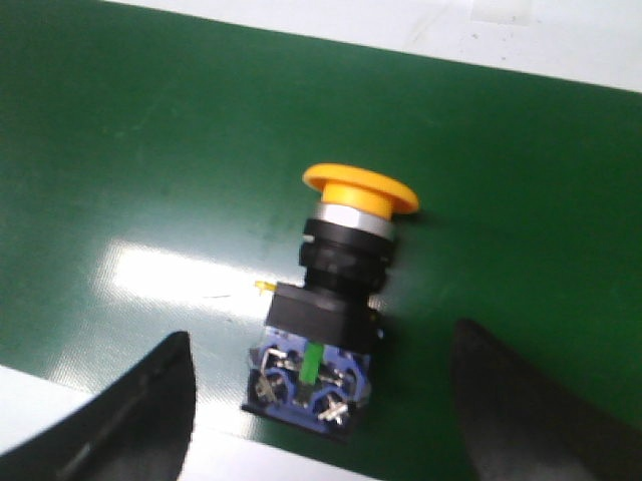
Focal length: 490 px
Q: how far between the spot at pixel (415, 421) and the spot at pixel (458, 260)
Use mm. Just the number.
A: 57
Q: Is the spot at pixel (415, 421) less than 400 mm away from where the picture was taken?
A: yes
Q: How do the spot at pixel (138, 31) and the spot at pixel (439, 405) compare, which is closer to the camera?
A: spot at pixel (439, 405)
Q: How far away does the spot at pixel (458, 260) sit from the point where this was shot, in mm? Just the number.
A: 175
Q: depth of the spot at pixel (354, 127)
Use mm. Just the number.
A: 188
